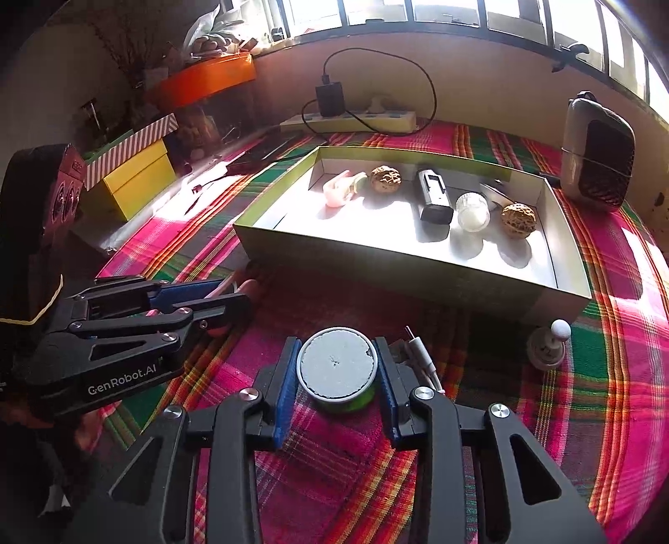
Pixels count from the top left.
lens-to-point at (529, 219) distance: 15.0 centimeters
the point at (338, 144) camera distance: 35.6 centimeters
sensor-to-point at (254, 282) distance: 17.1 centimeters
the point at (379, 273) distance from lens: 14.8 centimeters
depth of the point at (489, 85): 30.8 centimeters
the point at (181, 230) observed depth: 26.7 centimeters
